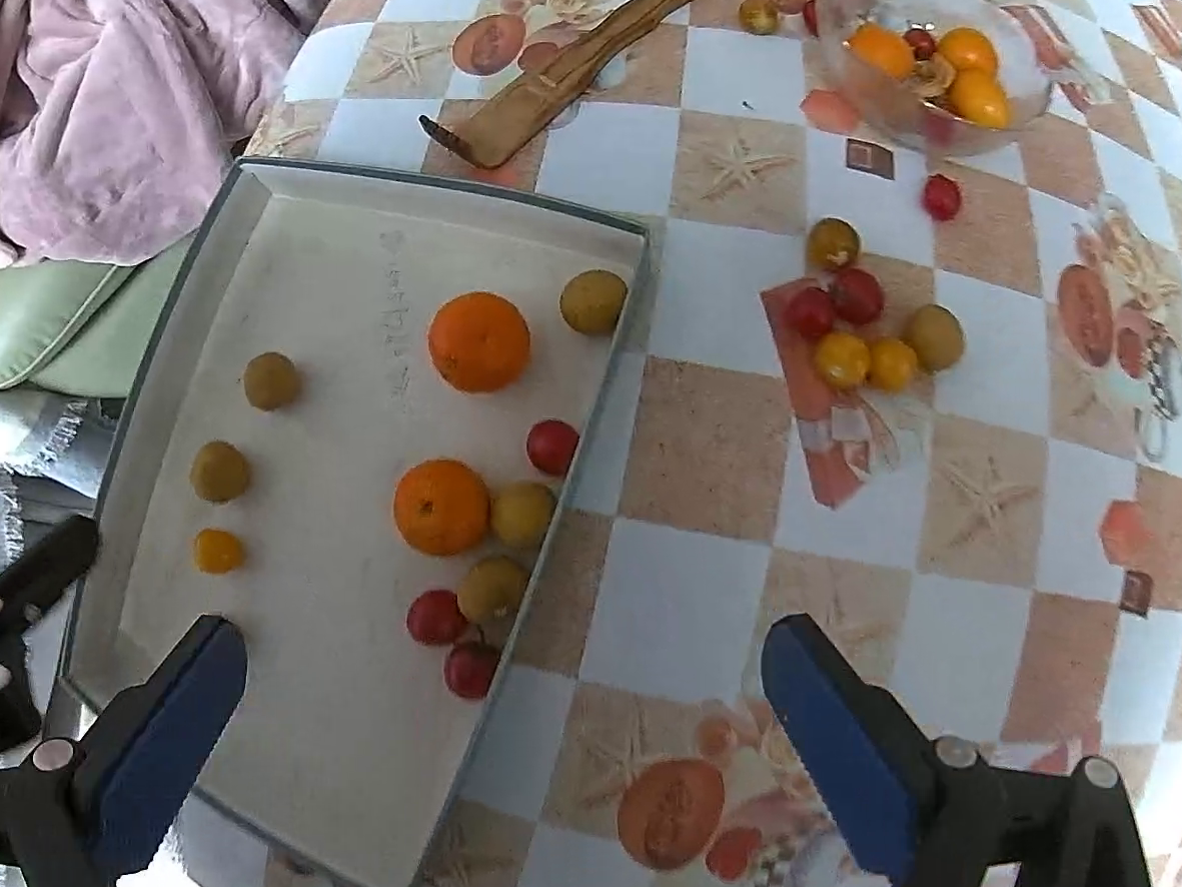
Scanning the photo from its right edge to its left, does the centre come before or after the white tray located at (x=341, y=754)?
1. after 2. before
Answer:
2.
If the smaller orange located at (x=875, y=45) slid into the long wooden back-scratcher, which way would the long wooden back-scratcher get knocked from the camera's view, right or left?
1. right 2. left
Answer:
2.
If this photo were flipped top to bottom, would the smaller orange located at (x=875, y=45) appear to the right or left of the long wooden back-scratcher?
1. right 2. left
Answer:
1.
